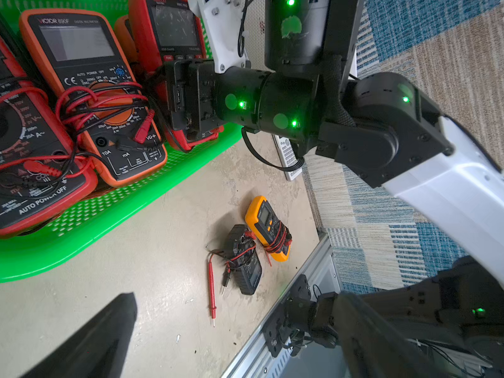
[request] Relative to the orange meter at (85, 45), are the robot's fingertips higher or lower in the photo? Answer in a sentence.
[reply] In the photo, the robot's fingertips appear lower than the orange meter at (85, 45).
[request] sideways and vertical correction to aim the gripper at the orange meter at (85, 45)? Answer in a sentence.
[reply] Depth aside, aligning with the orange meter at (85, 45) needs a move of 151 millimetres to the left and 108 millimetres up.
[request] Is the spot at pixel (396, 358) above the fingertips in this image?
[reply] No.
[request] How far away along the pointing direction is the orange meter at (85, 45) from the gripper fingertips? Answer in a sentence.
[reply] For the fingertips to be even with the orange meter at (85, 45), the arm must advance 184 millimetres.
